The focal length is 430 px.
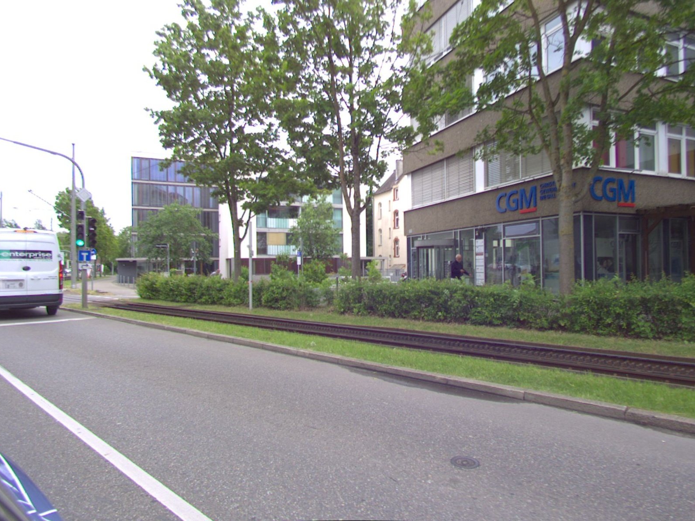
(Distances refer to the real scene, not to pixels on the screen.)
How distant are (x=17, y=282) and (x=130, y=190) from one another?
36.8 meters

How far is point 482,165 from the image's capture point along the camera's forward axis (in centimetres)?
1789

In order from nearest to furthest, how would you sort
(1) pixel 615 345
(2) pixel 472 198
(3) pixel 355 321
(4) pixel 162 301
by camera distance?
(1) pixel 615 345
(3) pixel 355 321
(2) pixel 472 198
(4) pixel 162 301

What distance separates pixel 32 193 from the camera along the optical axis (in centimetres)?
3112

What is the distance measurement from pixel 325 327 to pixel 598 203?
9.30 m

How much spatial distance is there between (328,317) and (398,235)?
4207 cm

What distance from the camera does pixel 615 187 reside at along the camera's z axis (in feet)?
44.8

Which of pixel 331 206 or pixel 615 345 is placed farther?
pixel 331 206

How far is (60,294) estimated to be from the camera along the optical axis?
1388cm

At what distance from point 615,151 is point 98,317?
17565mm

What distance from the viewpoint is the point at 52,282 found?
13.7 m

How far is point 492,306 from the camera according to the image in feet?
34.0

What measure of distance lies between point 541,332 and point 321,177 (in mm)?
9620

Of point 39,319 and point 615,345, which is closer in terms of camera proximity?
point 615,345

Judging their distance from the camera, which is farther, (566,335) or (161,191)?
(161,191)

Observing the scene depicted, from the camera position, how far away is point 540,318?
933cm

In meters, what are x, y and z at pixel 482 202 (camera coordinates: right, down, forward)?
(5.53, -2.29, 17.58)

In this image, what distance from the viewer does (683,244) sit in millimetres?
15482

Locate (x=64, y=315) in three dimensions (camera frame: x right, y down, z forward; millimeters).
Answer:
(-9721, 1848, 15136)

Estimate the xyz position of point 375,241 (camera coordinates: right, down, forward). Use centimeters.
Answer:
(385, -250, 5951)

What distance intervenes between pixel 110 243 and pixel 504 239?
68.1 metres

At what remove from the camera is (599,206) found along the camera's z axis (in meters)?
13.4

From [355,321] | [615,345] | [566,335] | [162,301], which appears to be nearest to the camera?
[615,345]
